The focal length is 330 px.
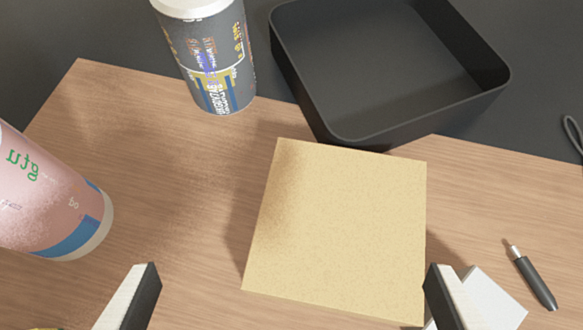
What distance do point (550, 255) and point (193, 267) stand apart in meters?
0.293

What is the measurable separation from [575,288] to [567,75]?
0.231m

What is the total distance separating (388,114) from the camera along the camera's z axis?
12.84 inches

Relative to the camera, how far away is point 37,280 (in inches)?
10.32

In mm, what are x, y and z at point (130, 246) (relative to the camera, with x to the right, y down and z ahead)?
(-134, 68, 273)

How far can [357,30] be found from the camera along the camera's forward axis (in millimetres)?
379

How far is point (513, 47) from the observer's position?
1.213ft

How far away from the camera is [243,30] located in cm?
26.3

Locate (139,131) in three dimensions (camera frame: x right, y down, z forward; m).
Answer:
(-0.149, -0.033, 0.323)

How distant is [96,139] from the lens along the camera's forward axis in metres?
0.320

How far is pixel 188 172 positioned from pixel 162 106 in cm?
8.3

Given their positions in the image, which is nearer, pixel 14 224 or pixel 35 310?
pixel 14 224

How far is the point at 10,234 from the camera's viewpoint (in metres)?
0.204

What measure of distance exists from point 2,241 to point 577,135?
0.483 m

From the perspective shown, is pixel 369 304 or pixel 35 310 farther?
pixel 35 310

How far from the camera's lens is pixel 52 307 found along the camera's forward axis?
25.3cm
